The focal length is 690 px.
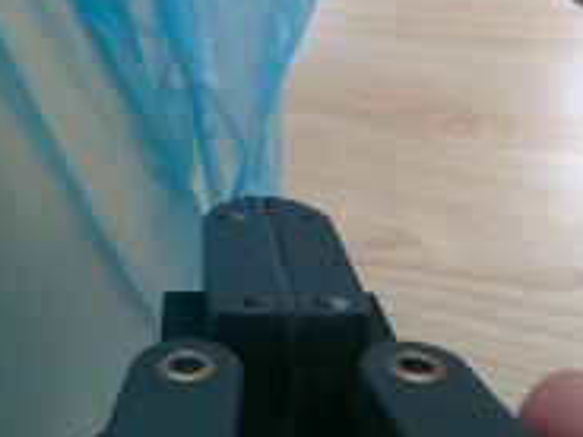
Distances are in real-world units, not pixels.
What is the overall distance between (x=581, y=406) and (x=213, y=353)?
0.125ft

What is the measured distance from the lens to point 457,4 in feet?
1.011

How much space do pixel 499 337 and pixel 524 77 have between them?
118 millimetres

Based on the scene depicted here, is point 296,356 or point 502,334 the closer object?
point 296,356

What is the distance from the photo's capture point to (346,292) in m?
0.086

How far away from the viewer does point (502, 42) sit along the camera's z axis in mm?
285

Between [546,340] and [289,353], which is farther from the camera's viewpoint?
[546,340]

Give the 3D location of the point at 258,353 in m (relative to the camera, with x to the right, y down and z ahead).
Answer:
(-0.004, 0.016, 0.081)

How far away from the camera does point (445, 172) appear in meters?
0.237

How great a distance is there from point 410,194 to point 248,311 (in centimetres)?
15.9

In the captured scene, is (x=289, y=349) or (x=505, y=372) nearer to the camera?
(x=289, y=349)

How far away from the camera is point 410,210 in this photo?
0.743ft

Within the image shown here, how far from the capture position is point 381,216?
22.6cm

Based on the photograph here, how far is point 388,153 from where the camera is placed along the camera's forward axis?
0.247 meters

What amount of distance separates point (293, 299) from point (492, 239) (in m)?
0.144

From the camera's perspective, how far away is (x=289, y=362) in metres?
0.081

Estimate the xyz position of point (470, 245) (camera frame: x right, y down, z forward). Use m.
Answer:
(0.053, 0.008, 0.215)

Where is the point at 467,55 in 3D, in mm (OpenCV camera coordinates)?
(68, -65, 282)

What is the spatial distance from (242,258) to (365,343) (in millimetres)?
22

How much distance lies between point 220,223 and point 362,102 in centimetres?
16.3

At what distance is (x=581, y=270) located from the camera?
0.671ft
